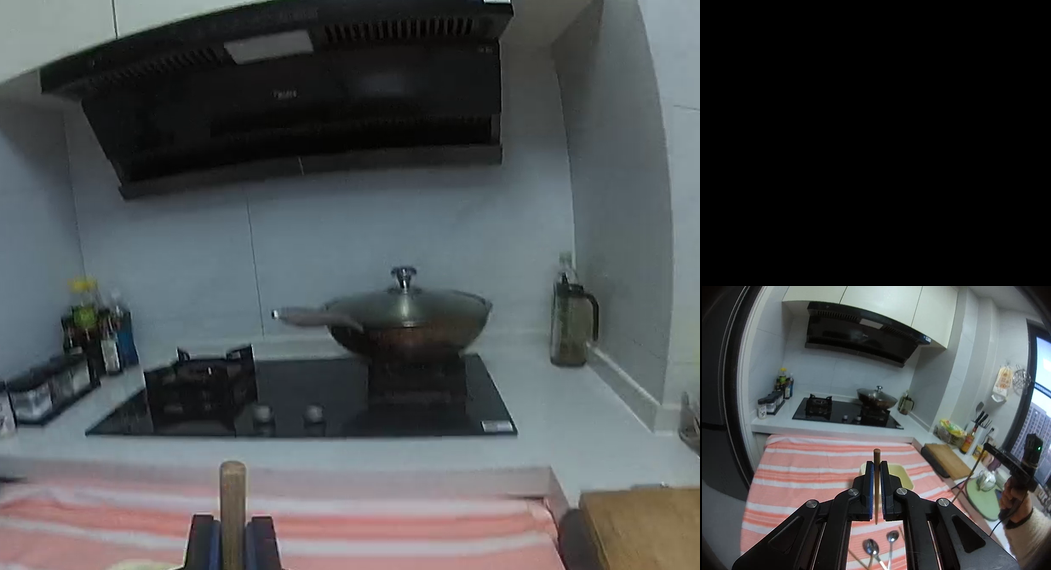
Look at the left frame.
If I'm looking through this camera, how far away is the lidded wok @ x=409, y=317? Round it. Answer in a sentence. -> The camera is 87 centimeters from the lidded wok @ x=409, y=317.
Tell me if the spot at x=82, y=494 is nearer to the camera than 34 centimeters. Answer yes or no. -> No.
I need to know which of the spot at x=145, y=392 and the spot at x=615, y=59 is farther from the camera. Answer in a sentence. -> The spot at x=145, y=392 is further away.
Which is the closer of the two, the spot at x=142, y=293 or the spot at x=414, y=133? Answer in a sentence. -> The closer one is the spot at x=414, y=133.
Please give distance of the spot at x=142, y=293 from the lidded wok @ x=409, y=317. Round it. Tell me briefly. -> Straight line: 78 centimeters.
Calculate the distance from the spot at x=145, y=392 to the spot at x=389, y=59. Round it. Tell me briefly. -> 87 centimeters
